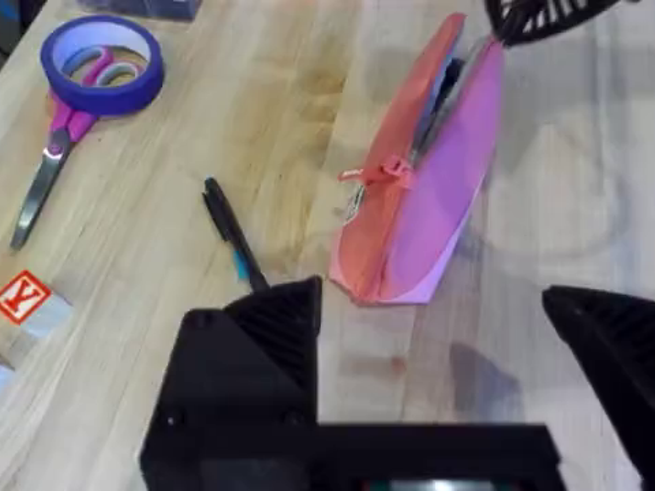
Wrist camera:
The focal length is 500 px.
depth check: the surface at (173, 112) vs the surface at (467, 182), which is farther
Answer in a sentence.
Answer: Depth comparison of the surface at (173, 112) and the surface at (467, 182): the farther is the surface at (173, 112).
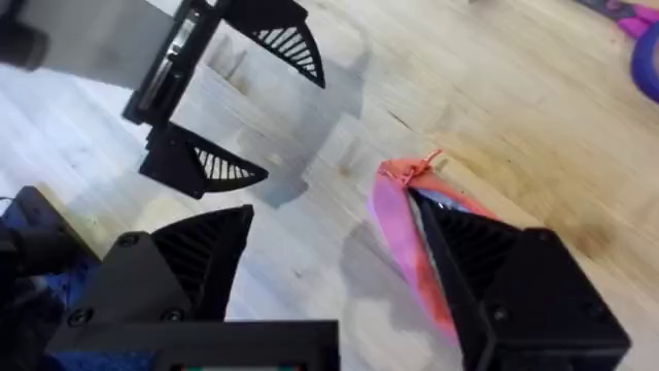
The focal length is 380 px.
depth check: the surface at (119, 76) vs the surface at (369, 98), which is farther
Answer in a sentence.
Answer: Depth comparison of the surface at (119, 76) and the surface at (369, 98): the farther is the surface at (369, 98).
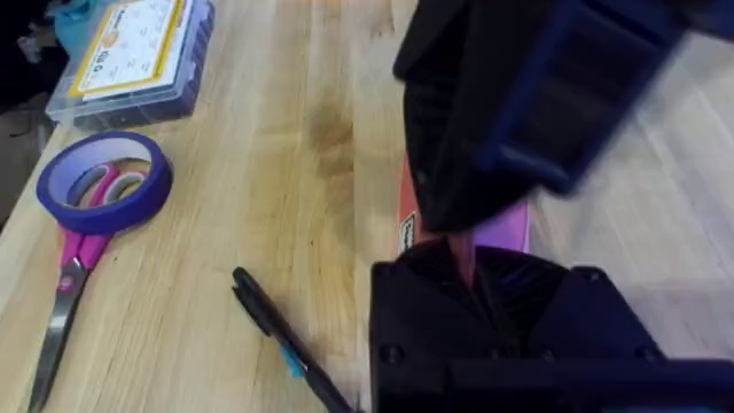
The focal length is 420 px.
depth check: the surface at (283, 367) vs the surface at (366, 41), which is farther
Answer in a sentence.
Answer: Depth comparison of the surface at (283, 367) and the surface at (366, 41): the farther is the surface at (366, 41).
